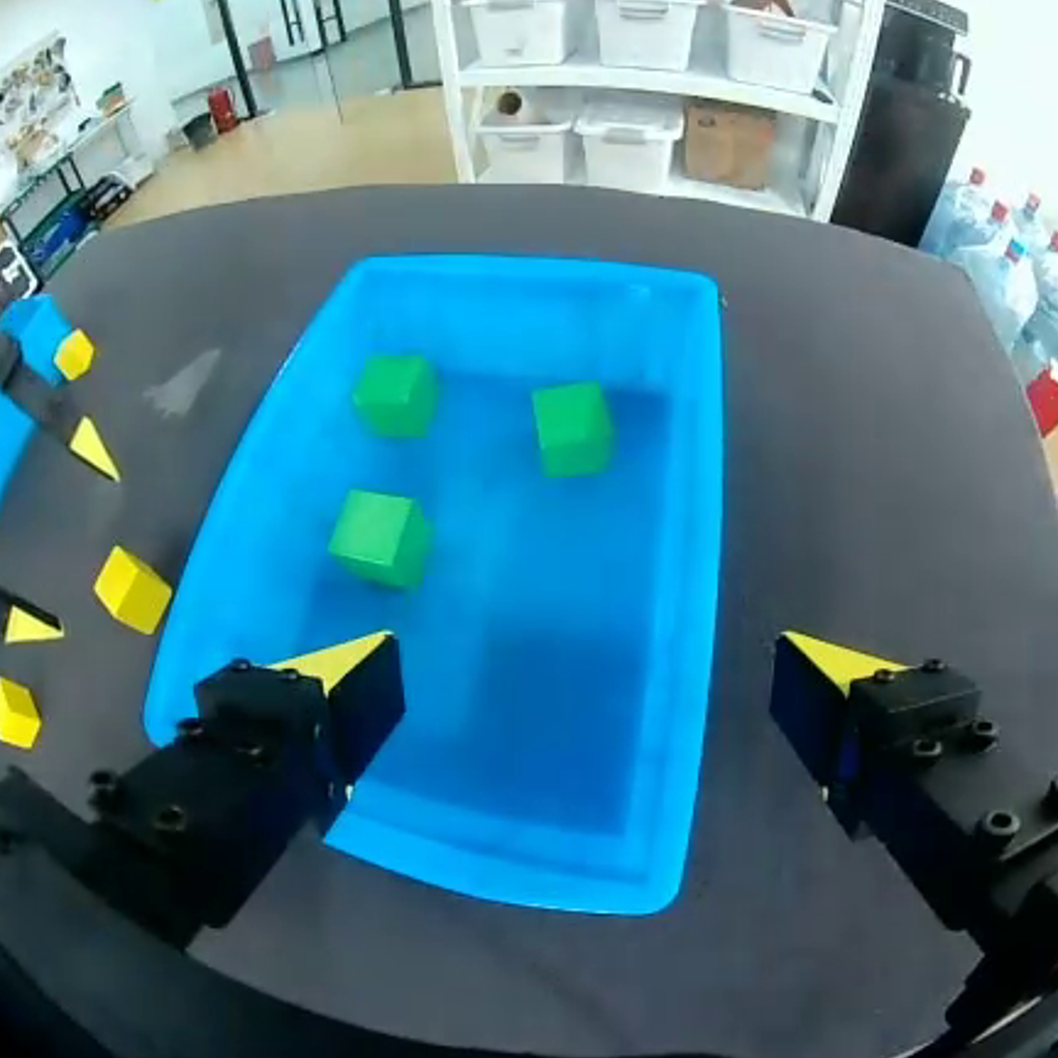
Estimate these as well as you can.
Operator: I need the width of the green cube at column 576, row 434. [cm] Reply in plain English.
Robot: A gripper closing on the green cube at column 576, row 434 needs an opening of about 3.1cm.
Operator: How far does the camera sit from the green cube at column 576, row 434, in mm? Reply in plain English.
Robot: Relative to the camera, the green cube at column 576, row 434 sits at a depth of 211mm.
